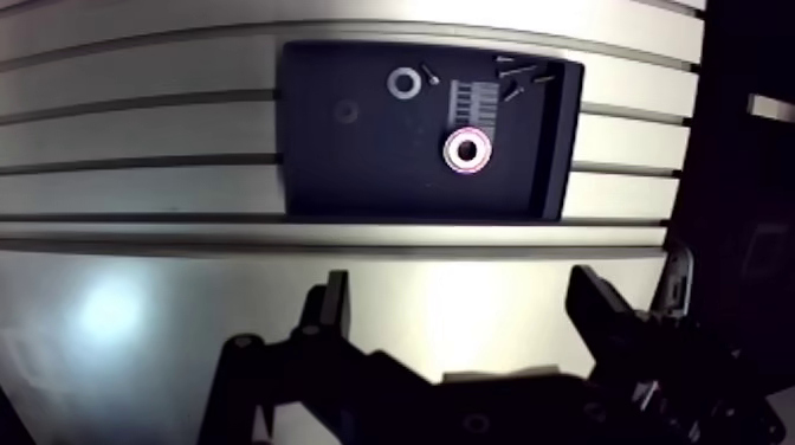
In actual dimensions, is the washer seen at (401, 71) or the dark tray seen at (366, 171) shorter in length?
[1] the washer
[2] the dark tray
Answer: 1
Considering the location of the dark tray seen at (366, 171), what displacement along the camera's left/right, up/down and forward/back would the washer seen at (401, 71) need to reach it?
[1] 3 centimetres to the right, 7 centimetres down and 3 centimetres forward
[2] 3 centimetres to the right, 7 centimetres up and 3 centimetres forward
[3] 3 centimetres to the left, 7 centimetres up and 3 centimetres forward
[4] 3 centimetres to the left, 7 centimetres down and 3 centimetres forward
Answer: 4
